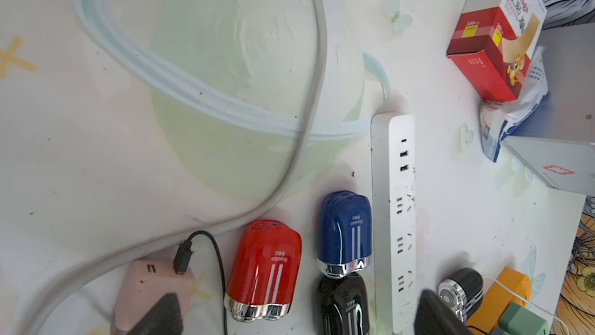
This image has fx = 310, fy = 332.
[request] Tell me the sideways distance I'd have to cover to line up with the small black electric shaver near (462, 288). Measure in centimetres. Return JSON. Positive means right.
[reply] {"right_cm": 20.7}
[request] Check whether the red shaver near (263, 269) lies right of the TCP. Return JSON.
[reply] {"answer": false}
[request] The gripper needs to line up with the white power strip near (395, 212); what side-to-side move does that take? Measure in centimetres. Return JSON. Use signs: + is right.
[reply] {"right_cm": 9.6}
[request] How far is the white power strip near (395, 212) in front of your fingers, counting only the direction they point? Measure in centimetres. Return JSON.
[reply] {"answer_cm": 19.0}
[request] Quick check: fingertips to the red shaver near (263, 269), along the approach axis, how far? Measure in centimetres. Return JSON.
[reply] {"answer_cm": 10.6}
